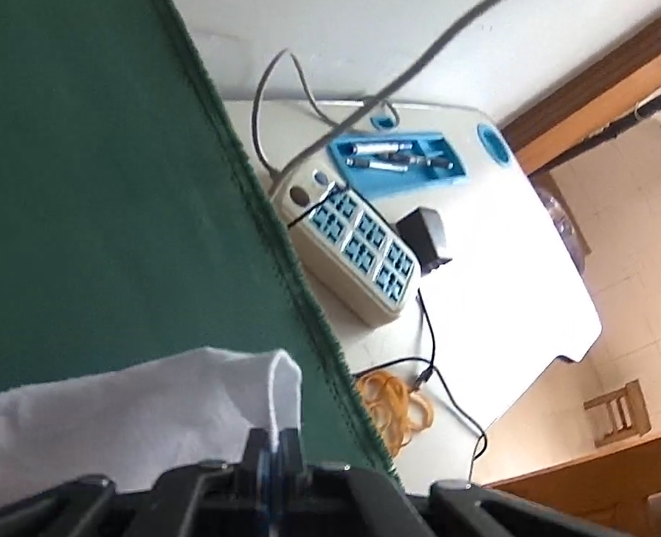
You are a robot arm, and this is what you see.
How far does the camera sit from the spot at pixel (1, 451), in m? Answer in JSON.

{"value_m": 0.171}

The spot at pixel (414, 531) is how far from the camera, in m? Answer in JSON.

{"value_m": 0.074}

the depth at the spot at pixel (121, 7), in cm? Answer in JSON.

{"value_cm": 33.3}

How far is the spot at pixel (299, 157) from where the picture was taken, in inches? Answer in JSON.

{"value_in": 21.1}

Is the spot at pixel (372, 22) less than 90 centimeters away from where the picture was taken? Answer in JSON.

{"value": true}

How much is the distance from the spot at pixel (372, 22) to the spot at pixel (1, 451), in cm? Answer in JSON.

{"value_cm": 56.5}

